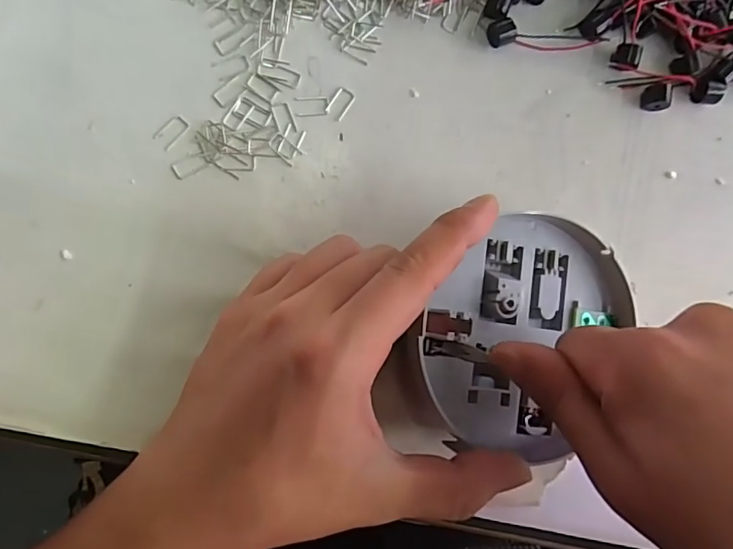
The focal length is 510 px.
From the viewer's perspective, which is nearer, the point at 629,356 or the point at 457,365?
the point at 629,356

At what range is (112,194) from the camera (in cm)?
22.8

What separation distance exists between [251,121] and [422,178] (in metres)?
0.09

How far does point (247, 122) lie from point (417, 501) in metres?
0.18

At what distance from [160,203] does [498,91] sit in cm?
17.0

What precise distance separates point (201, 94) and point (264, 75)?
31 millimetres

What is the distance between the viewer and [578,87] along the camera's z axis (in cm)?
25.8

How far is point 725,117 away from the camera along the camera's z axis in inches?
10.40

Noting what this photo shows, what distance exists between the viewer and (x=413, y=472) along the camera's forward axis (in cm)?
18.7

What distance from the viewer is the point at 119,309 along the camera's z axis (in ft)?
0.73

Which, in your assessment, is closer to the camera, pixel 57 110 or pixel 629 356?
pixel 629 356

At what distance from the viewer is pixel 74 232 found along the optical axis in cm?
22.5

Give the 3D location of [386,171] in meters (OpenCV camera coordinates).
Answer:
(0.009, -0.049, 0.243)

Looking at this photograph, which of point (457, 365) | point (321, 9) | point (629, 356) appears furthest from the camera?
point (321, 9)

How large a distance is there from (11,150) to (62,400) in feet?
0.37

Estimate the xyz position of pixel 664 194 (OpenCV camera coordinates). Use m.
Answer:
(0.147, -0.040, 0.261)

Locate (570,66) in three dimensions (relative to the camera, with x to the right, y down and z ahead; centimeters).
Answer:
(10.0, -10.3, 25.8)

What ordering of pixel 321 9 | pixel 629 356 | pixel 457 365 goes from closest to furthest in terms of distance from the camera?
pixel 629 356 < pixel 457 365 < pixel 321 9

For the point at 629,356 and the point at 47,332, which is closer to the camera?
the point at 629,356

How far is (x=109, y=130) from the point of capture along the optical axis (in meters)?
0.23

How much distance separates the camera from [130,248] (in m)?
0.23

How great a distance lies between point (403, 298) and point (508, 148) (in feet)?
0.38

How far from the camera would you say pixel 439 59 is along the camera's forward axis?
0.25 meters
